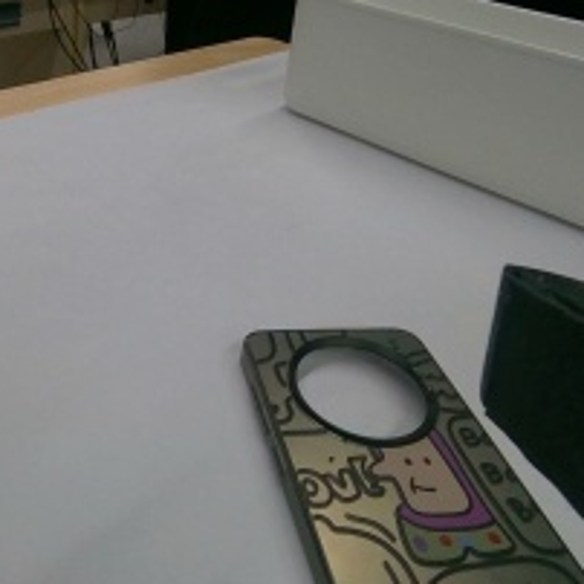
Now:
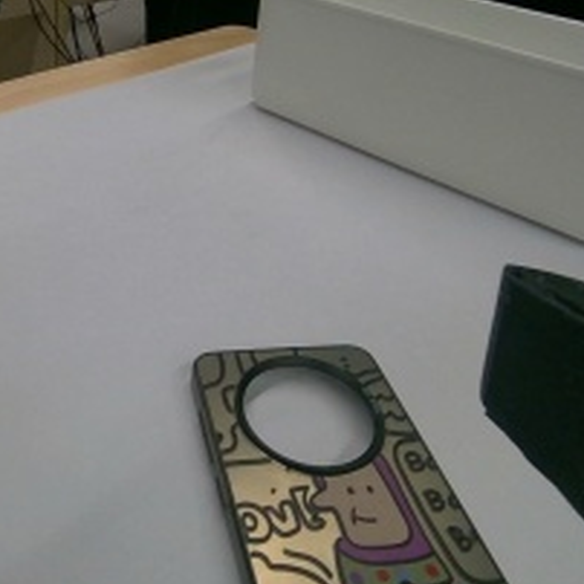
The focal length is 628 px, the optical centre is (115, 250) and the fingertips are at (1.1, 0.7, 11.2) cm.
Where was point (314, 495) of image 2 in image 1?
[372, 464]
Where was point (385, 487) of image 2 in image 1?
[442, 459]
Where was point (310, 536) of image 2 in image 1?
[371, 502]
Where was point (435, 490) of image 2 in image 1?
[491, 463]
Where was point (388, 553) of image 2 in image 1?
[450, 520]
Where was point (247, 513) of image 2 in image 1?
[307, 479]
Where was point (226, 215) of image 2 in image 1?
[265, 208]
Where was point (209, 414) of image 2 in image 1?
[263, 387]
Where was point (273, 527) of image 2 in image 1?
[333, 493]
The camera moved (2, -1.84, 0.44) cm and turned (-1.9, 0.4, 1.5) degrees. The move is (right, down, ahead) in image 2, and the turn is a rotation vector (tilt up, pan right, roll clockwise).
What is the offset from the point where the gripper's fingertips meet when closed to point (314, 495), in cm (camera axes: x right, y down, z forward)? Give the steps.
Match in image 1: (372, 464)
Lens distortion: small
Without the rotation = (372, 464) rotated by (1.9, -0.4, -1.5) degrees = (369, 434)
Shift in y = 434 - 495 = -61 px
Pixels from centre = 434 - 250 = 184 px
Depth = (focal length * move down - pixels from centre * move ahead) / shift = (628 * (-1.84) - 184 * 0.44) / (-61) = (-1155.52 - 80.96) / (-61) = -1236.48 / (-61) = 20.3 cm
Right of the camera = (x - centre x) * depth / focal length = (314 - 115) * 20.3 / 628 = 6.4 cm
Down from the camera = (y - centre y) * depth / focal length = (495 - 250) * 20.3 / 628 = 7.9 cm
Offset = (right, down, depth) - fingertips = (6.4, 7.9, 20.3) - (1.1, 0.7, 11.2) = (5.3, 7.2, 9.1) cm
Between the fingers? no
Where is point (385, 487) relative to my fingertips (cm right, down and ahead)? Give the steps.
Match in image 1: (442, 459)
Lens distortion: small
Without the rotation = (442, 459) rotated by (1.9, -0.4, -1.5) degrees = (438, 427)
Shift in y = 427 - 487 = -60 px
Pixels from centre = 427 - 250 = 177 px
Depth = (focal length * move down - pixels from centre * move ahead) / shift = (628 * (-1.84) - 177 * 0.44) / (-60) = (-1155.52 - 77.88) / (-60) = -1233.4 / (-60) = 20.6 cm
Right of the camera = (x - centre x) * depth / focal length = (385 - 115) * 20.6 / 628 = 8.9 cm
Down from the camera = (y - centre y) * depth / focal length = (487 - 250) * 20.6 / 628 = 7.8 cm
Offset = (right, down, depth) - fingertips = (8.9, 7.8, 20.6) - (1.1, 0.7, 11.2) = (7.8, 7.1, 9.4) cm
Between the fingers? no
